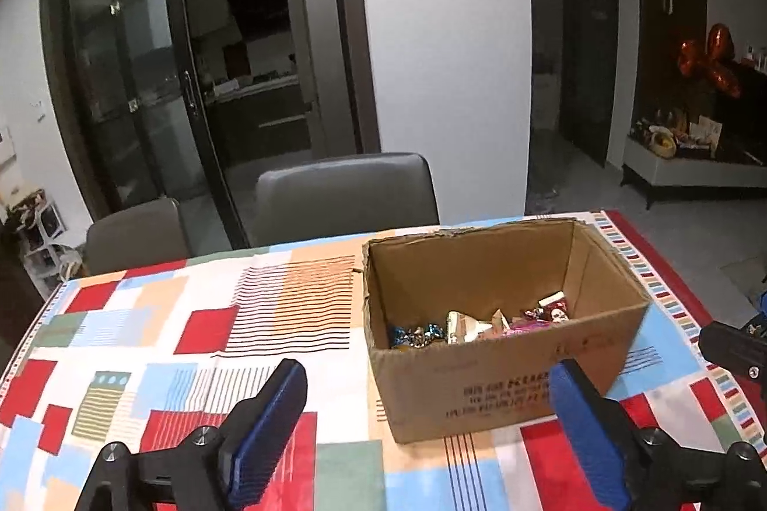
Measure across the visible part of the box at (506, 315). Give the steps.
Actual span ≈ 20.1 cm
Endpoints: (495, 225), (520, 421)
Apparent span = √((520 - 495)² + (421 - 225)²) = 198 px
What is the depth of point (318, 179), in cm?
67.5
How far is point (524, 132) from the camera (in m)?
1.33
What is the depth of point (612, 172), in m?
2.48
